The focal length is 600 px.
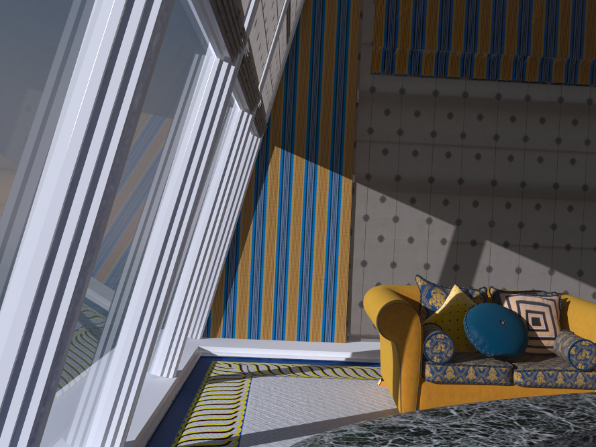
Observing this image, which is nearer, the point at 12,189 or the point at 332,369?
the point at 332,369

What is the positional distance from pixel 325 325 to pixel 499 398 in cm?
236

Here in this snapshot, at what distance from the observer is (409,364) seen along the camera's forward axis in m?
4.05

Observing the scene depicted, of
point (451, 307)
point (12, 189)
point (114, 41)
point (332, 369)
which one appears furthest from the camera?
point (12, 189)

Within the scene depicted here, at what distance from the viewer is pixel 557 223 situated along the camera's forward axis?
621 centimetres

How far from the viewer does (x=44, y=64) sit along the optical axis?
21604 millimetres

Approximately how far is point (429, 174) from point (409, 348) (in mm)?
2595

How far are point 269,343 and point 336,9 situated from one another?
11.4 ft

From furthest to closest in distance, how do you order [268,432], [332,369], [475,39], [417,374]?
[475,39], [332,369], [417,374], [268,432]

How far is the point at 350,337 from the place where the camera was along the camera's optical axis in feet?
20.6

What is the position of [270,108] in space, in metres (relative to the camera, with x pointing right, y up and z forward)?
(-0.28, 1.17, 6.04)

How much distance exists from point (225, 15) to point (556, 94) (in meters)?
4.84

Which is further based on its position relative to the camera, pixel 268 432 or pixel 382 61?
pixel 382 61

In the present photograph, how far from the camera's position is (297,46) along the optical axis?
6.10 m

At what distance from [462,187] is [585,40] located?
193 centimetres

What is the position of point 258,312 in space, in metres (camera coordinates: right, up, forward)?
(-0.40, -0.92, 6.13)

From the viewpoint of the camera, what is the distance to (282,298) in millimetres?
6138

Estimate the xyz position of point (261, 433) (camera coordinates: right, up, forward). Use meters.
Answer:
(-0.23, -1.32, 3.74)

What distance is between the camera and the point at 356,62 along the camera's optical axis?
20.0 ft

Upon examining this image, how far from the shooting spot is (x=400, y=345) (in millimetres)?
4059

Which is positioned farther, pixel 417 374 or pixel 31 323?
pixel 417 374

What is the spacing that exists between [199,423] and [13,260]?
1921cm

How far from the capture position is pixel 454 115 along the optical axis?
617cm
